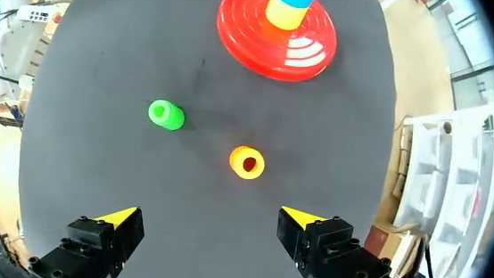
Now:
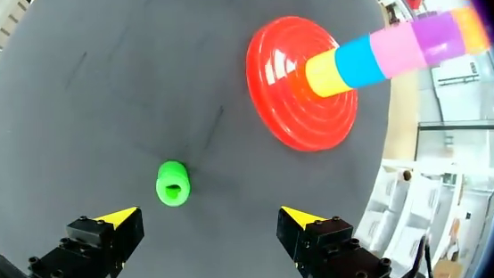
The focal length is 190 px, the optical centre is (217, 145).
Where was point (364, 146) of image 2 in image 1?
[365, 74]
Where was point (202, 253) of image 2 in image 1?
[210, 192]
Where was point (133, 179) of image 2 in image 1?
[144, 130]
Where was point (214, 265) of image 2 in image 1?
[224, 207]
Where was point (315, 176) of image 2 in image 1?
[311, 105]
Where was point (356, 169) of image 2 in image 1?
[362, 98]
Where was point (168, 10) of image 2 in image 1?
[152, 9]
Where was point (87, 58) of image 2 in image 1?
[103, 56]
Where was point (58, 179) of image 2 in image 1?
[89, 146]
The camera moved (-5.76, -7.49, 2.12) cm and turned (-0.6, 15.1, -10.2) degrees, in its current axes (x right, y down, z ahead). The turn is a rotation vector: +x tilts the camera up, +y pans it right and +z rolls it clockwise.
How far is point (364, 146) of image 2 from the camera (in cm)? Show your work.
In image 1: (365, 74)
Lens distortion: too large to triangulate
Depth ≈ 23.5 cm
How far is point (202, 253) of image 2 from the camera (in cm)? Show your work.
In image 1: (210, 192)
Lens distortion: too large to triangulate
Depth ≈ 18.6 cm
